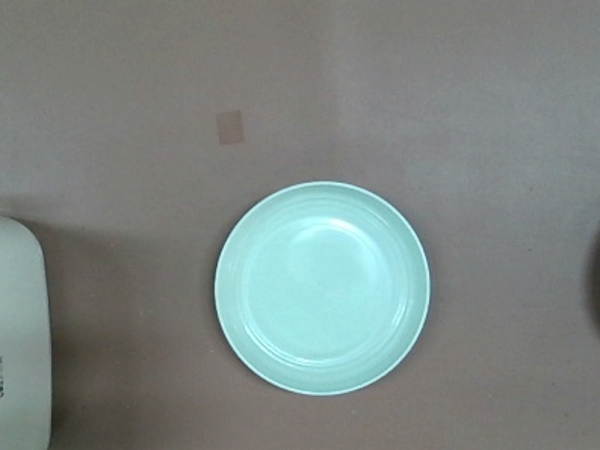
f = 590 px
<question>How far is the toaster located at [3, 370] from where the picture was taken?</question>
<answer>I'd say 42.8 cm.</answer>
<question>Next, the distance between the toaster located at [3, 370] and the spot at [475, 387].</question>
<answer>roughly 42.9 cm</answer>
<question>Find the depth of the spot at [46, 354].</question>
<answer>About 51.8 cm.</answer>
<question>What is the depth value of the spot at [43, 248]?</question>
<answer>It's about 54.7 cm away.</answer>
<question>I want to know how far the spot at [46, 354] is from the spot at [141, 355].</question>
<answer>8.8 cm</answer>
